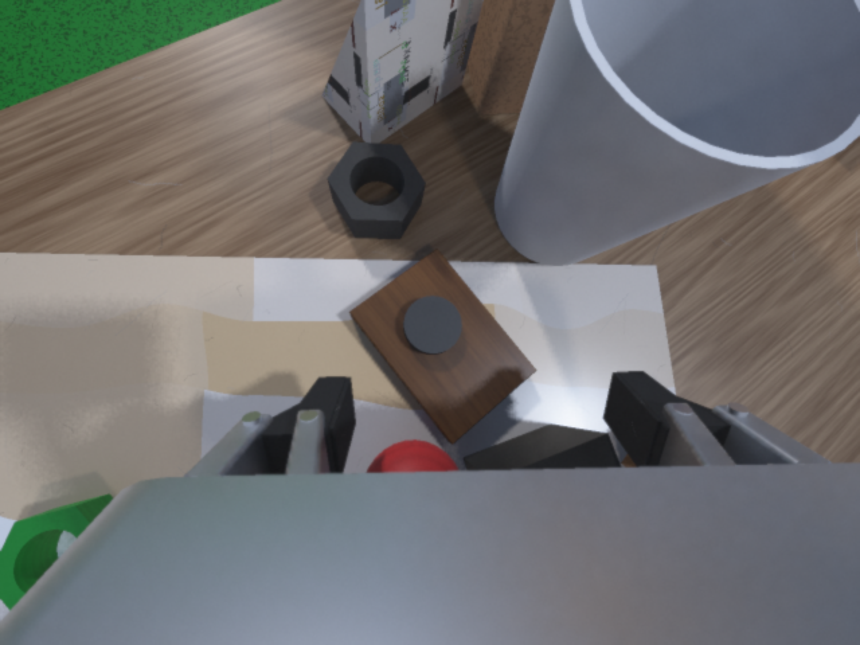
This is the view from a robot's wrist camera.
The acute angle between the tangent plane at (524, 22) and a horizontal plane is 90 degrees.
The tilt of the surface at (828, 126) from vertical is 7 degrees.
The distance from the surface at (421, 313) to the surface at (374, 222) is 47 millimeters.
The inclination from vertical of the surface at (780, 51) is 8 degrees.
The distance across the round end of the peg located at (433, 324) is 25 millimeters.
